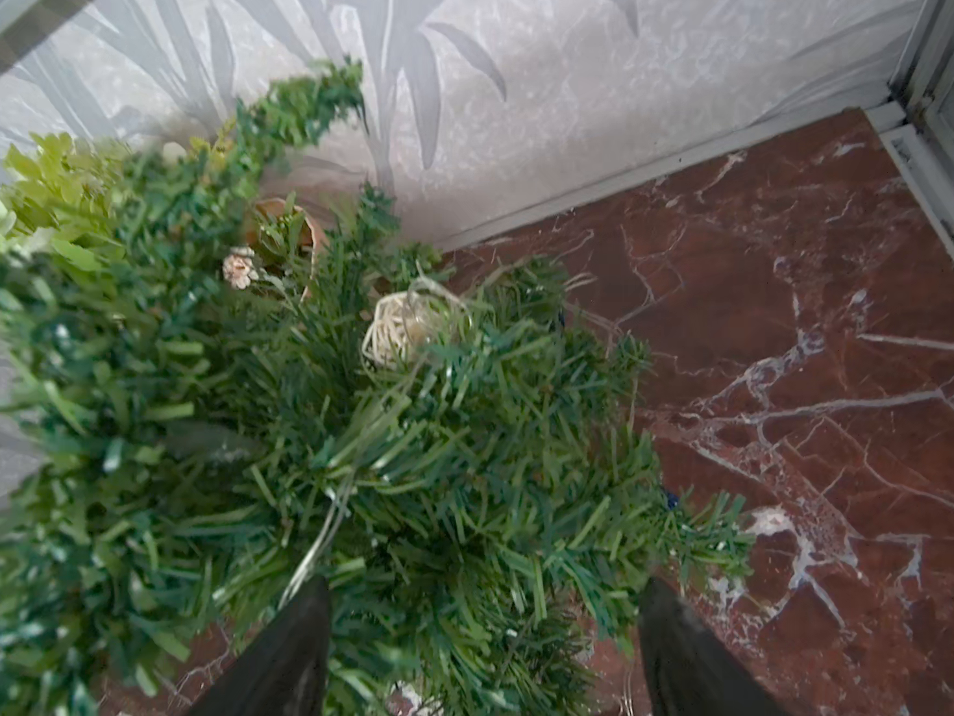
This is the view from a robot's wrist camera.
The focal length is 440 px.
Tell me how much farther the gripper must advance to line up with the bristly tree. 3.7 cm
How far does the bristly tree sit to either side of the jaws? 1.3 cm left
